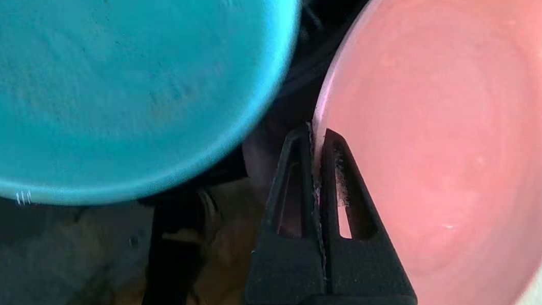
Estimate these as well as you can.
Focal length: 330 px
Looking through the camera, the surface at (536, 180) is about 20.4 cm away.
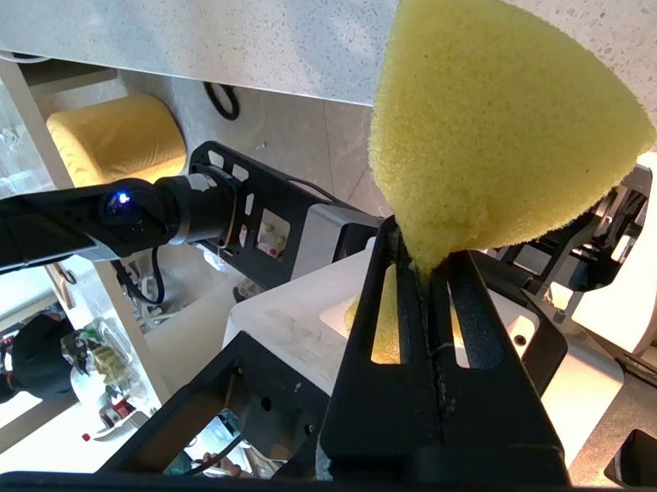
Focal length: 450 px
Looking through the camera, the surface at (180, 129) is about 226.6 cm away.
